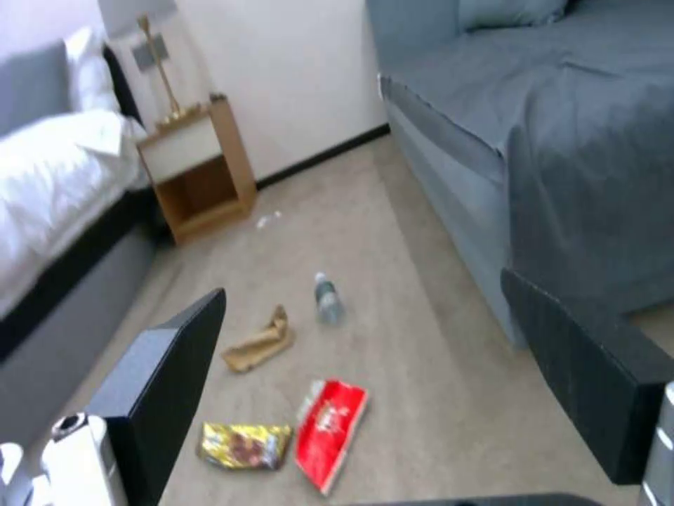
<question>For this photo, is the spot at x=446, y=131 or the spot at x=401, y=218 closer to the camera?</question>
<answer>the spot at x=446, y=131</answer>
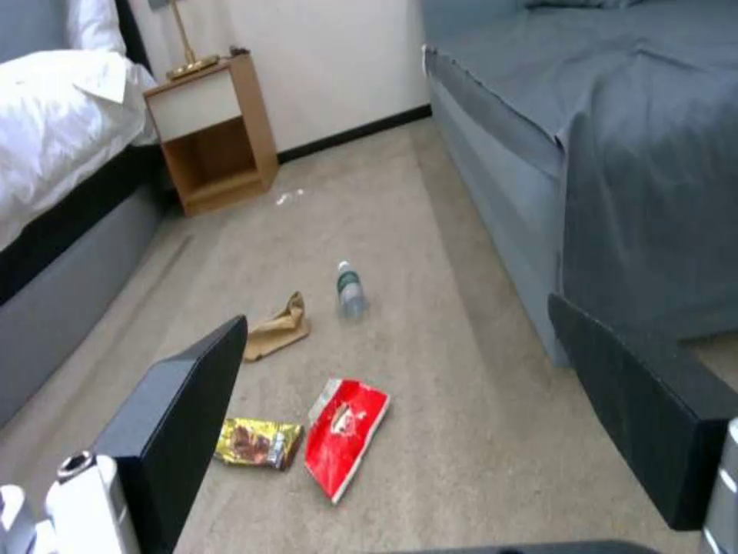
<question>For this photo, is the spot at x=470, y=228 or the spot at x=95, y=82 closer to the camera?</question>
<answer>the spot at x=470, y=228</answer>
